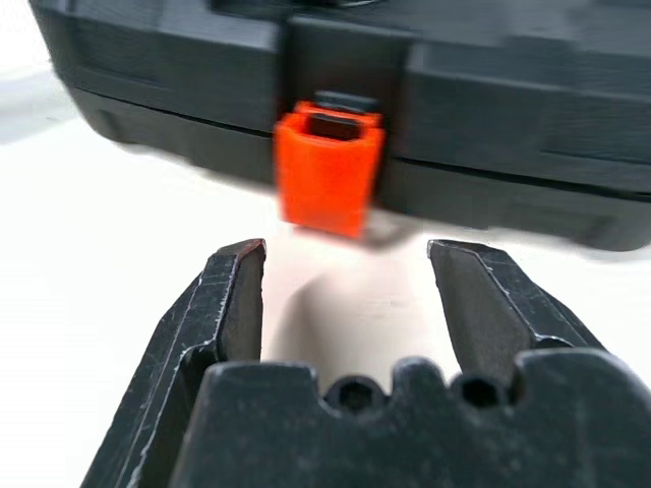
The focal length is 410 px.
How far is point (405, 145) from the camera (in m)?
0.118
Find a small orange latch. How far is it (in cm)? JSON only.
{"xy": [329, 149], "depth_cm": 10.8}
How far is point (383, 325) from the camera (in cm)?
11.5
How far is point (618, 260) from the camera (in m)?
0.138
